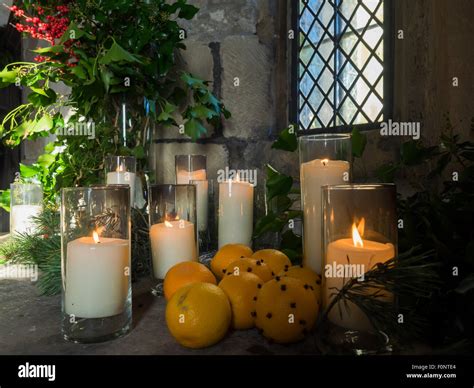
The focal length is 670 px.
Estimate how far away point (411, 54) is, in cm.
126.4
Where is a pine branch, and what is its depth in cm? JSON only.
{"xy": [397, 283], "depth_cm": 76.7}
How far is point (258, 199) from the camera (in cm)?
127.7
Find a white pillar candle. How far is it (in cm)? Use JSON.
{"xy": [314, 206], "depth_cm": 94.9}
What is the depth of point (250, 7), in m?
1.788
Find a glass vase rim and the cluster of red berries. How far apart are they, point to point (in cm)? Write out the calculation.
Glass vase rim: pixel (360, 186), depth ~ 78.0 cm
Cluster of red berries: pixel (44, 25), depth ~ 152.5 cm
Difference across the image ~ 69.4 cm
Depth difference = 152.5 - 78.0 = 74.5 cm
Straight-line distance = sqrt(difference across the image**2 + depth difference**2) = sqrt(69.4**2 + 74.5**2) = 101.8 cm
